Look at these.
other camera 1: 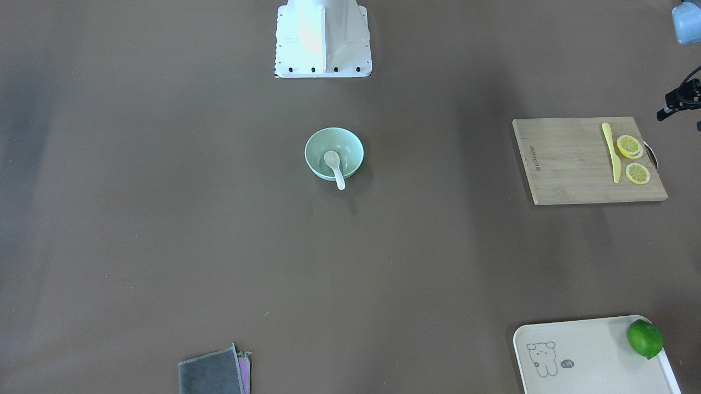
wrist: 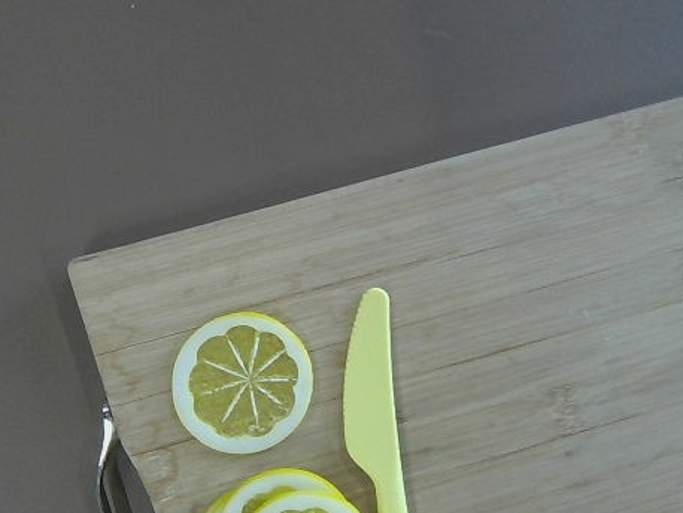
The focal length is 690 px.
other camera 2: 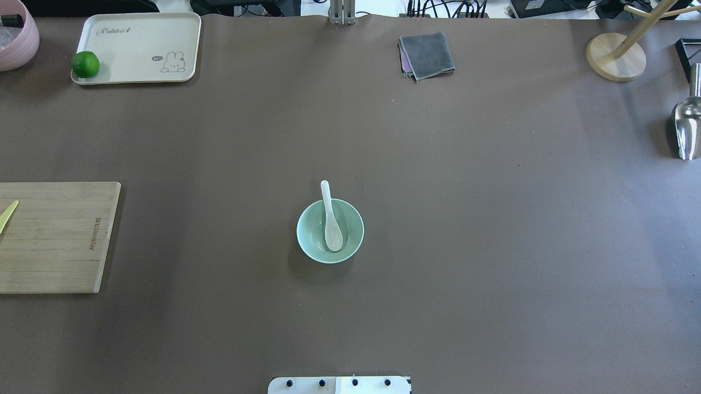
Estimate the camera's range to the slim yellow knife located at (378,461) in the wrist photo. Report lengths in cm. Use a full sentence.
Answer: The slim yellow knife located at (378,461) in the wrist photo appears at a camera distance of 29.3 centimetres.
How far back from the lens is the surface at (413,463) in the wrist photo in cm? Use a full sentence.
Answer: Relative to the camera, the surface at (413,463) in the wrist photo sits at a depth of 29.9 centimetres.
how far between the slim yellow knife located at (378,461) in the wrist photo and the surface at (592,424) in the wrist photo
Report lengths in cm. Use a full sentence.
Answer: A string stretched from the slim yellow knife located at (378,461) in the wrist photo to the surface at (592,424) in the wrist photo would measure 9.7 centimetres.
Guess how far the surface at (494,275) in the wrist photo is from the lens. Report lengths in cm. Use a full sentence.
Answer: Along the camera's viewing axis, the surface at (494,275) in the wrist photo is 29.7 centimetres out.
